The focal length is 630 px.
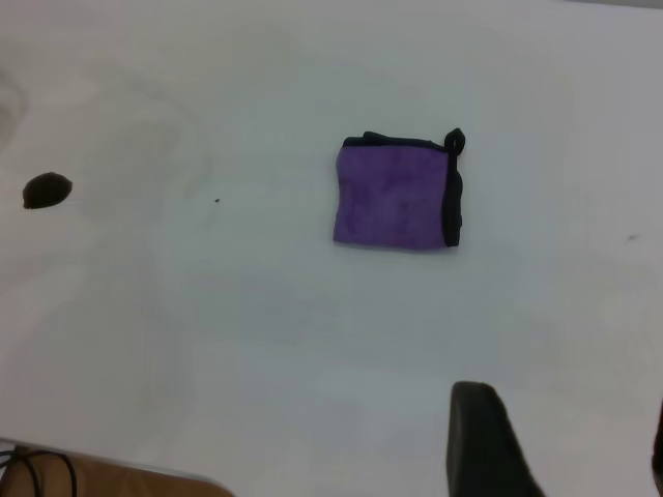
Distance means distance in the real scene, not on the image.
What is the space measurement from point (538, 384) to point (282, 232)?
24.8cm

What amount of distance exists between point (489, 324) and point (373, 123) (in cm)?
23.8

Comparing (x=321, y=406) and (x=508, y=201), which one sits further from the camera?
(x=508, y=201)

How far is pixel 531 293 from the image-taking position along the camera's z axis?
1.715 feet

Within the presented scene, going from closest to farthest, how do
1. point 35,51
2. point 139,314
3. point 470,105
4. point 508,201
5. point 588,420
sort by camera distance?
1. point 588,420
2. point 139,314
3. point 508,201
4. point 470,105
5. point 35,51

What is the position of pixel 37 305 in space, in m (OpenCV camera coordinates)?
(-0.243, 0.044, 0.537)

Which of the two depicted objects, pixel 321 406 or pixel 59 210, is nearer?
pixel 321 406

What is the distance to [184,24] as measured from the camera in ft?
2.367

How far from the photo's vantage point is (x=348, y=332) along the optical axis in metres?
0.511

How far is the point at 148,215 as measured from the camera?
0.582 metres

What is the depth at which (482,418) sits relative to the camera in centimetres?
10.6

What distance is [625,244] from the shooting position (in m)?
0.544

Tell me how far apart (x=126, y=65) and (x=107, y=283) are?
0.895 ft

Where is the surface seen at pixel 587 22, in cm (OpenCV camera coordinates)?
(28.6, -25.3, 69.4)

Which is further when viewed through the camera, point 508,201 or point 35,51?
point 35,51

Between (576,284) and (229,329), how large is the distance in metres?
0.289

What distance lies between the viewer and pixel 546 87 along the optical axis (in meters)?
0.645

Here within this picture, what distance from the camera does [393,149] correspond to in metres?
0.587

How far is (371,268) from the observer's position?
0.542 metres

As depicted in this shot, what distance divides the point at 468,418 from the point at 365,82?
0.594 m

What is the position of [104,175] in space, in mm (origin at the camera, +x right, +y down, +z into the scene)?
(-213, -75, 610)

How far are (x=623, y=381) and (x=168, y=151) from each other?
45.0 centimetres

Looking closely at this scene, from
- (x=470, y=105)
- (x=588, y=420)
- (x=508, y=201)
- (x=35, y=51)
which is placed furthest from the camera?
(x=35, y=51)
